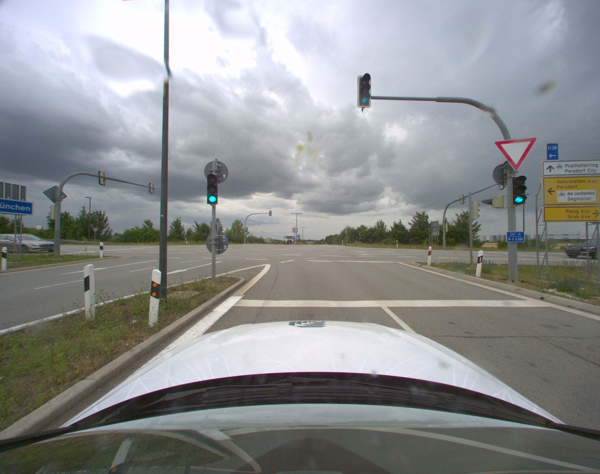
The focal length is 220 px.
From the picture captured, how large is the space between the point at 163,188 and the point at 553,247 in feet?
151

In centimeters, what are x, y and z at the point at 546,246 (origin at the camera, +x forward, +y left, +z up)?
(3231, -3490, -151)

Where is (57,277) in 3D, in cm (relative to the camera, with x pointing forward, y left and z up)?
(865, 952, -159)

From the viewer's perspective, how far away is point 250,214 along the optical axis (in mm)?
44402

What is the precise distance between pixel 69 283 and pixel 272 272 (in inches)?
271

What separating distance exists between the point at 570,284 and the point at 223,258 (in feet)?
48.9

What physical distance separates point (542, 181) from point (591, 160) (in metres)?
2.09

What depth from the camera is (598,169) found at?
27.4ft

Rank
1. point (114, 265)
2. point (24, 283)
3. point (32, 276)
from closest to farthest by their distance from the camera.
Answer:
1. point (24, 283)
2. point (32, 276)
3. point (114, 265)

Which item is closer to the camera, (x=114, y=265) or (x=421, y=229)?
(x=114, y=265)

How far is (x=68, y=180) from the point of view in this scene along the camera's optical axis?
48.3 ft

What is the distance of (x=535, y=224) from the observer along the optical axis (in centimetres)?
883

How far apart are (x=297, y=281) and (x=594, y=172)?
14563 millimetres

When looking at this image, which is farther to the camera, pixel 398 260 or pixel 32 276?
pixel 398 260

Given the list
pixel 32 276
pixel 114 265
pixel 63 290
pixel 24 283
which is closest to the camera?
pixel 63 290

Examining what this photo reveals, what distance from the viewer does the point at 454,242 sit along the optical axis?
35.5 metres

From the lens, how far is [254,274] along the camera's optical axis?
898cm

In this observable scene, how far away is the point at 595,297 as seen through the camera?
200 inches

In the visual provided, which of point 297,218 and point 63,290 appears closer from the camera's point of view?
point 63,290

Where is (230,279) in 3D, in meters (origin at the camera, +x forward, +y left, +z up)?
(7.40, 2.42, -1.43)

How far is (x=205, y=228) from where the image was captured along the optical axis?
46.0 metres

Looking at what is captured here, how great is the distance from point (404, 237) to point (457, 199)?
18234 millimetres

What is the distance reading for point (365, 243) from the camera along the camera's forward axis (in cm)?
3989
